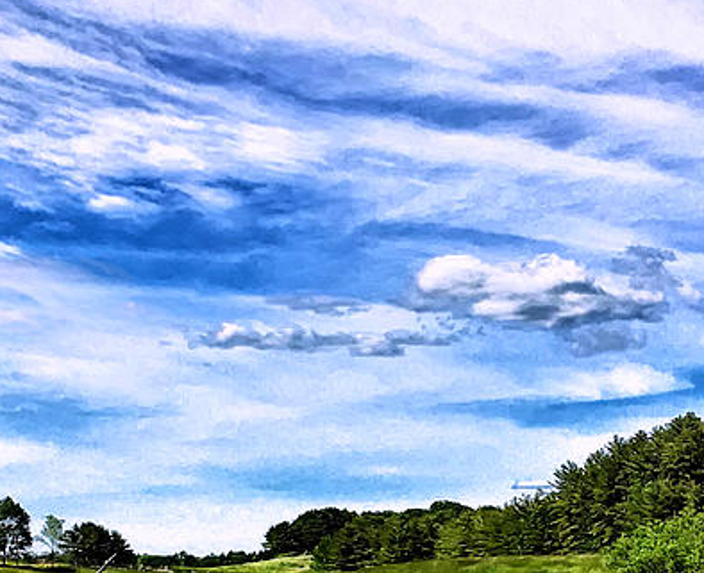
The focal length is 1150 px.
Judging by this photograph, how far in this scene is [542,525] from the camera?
3031 inches

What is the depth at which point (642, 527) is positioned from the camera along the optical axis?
152ft

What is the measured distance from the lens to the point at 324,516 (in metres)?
73.7

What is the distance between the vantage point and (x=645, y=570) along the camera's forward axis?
41523mm

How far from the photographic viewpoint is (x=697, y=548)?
41320 mm

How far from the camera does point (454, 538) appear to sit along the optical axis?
75.1m

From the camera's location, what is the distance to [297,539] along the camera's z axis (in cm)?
7227

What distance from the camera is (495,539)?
248ft
